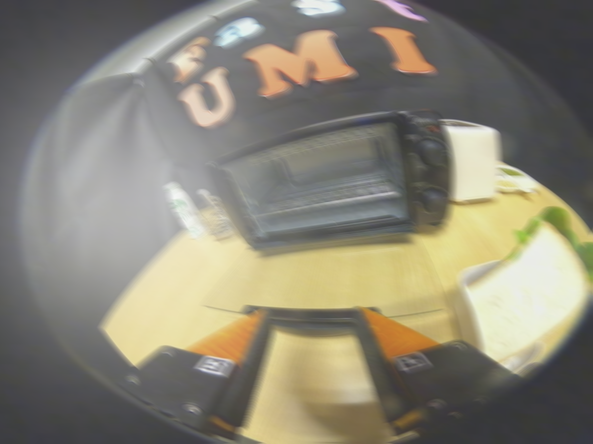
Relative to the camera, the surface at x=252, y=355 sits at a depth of 81 mm.
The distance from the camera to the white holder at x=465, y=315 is 110 mm.
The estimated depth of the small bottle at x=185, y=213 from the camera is 475 mm.
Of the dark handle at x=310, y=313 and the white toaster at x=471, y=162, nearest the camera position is the dark handle.
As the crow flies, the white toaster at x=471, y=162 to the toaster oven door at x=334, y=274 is 297 mm.
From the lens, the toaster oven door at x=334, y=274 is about 257 mm away.
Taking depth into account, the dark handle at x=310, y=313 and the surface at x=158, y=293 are 405 mm apart.
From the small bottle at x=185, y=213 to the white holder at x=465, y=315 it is 581 mm.
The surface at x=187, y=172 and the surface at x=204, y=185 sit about 127 mm from each other.
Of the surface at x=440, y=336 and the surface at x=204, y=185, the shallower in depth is the surface at x=440, y=336.
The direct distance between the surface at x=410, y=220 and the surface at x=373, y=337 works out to 205 mm.
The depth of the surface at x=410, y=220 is 243 mm.
